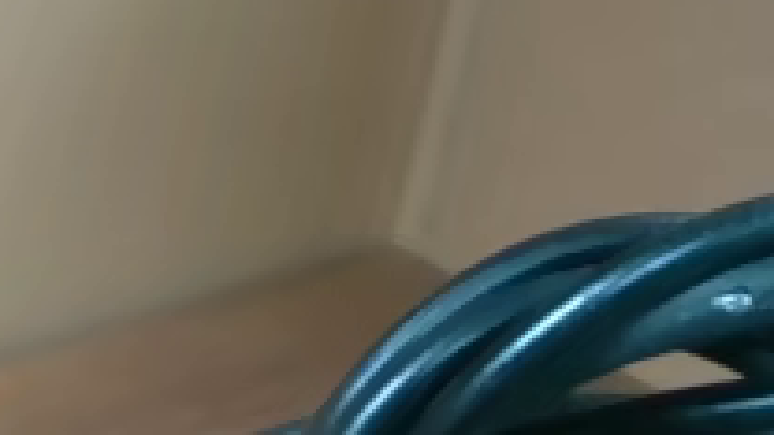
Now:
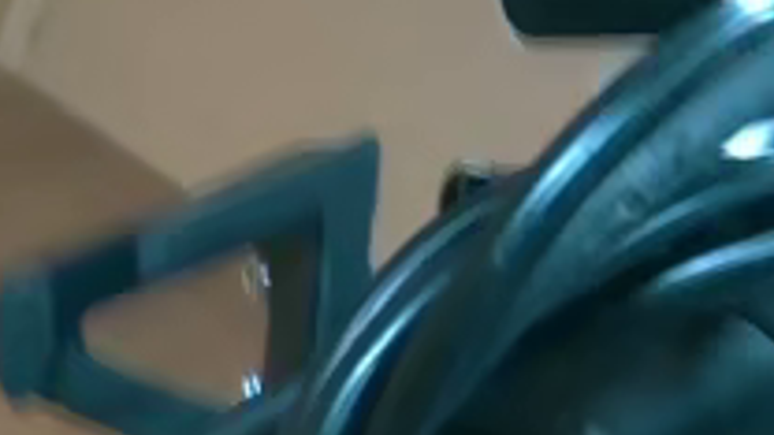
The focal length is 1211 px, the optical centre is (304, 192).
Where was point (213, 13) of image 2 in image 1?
[603, 179]
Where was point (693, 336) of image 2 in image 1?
moved
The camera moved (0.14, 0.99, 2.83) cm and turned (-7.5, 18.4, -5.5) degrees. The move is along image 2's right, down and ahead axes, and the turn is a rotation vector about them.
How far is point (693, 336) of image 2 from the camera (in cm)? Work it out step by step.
In image 1: it moved, so can't triangulate
Estimated depth ≈ 10.4 cm
